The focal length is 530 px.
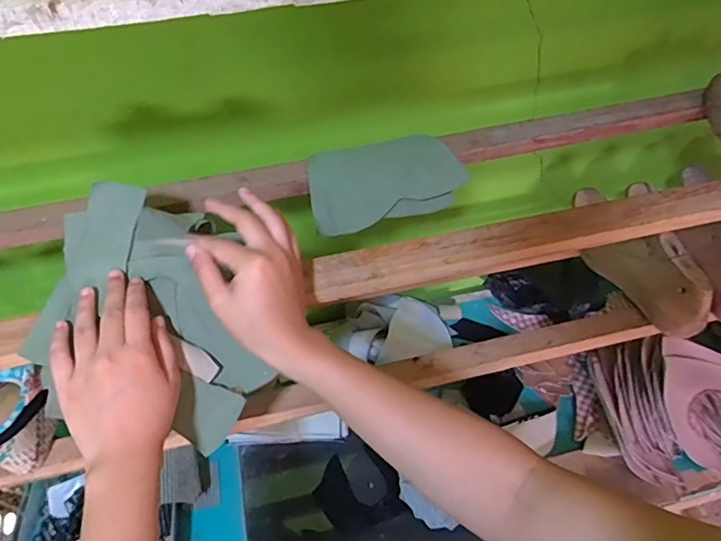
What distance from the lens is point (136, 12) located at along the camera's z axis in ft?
0.954

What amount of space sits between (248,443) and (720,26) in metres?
0.947

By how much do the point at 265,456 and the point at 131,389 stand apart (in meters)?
0.501

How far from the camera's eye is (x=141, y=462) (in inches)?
13.95

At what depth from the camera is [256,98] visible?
69.0 centimetres

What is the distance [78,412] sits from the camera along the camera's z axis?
14.54 inches

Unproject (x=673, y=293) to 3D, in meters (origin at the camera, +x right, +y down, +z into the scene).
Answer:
(0.374, 0.027, 0.645)

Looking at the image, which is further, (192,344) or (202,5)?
(192,344)

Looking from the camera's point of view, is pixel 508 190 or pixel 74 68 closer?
pixel 74 68

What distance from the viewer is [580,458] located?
81.2cm

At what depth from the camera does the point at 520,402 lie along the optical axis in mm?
887

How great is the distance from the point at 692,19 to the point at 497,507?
75.2 cm

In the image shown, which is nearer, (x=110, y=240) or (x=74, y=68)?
(x=110, y=240)

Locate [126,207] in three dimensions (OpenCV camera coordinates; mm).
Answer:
(-201, -54, 446)

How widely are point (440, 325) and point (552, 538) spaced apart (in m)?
0.621

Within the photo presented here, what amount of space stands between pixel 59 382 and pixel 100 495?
0.089 m

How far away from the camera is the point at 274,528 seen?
0.751m

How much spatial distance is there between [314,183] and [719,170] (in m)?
0.811

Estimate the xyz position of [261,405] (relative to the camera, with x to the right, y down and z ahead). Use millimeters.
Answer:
(-113, 153, 604)

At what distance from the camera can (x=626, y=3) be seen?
743 mm

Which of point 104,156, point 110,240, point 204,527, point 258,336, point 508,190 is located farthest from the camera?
point 508,190

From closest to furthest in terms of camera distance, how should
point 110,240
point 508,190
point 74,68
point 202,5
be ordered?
1. point 202,5
2. point 110,240
3. point 74,68
4. point 508,190

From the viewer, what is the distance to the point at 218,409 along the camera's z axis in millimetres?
447
